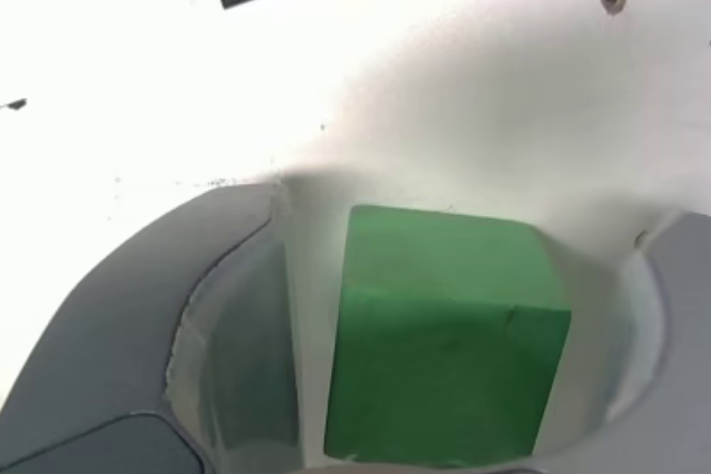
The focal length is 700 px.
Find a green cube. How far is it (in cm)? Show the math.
Pixel: (446, 335)
Edges: (337, 330), (560, 353)
Size in pixels = √((560 - 337)² + (353 - 330)²) = 224 px
Actual size ≈ 3.8 cm
Distance = focal length × actual size / size in pixels = 700 × 3.8 / 224 = 11.9 cm
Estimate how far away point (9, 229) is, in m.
0.171
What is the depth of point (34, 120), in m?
0.158
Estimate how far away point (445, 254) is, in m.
0.134
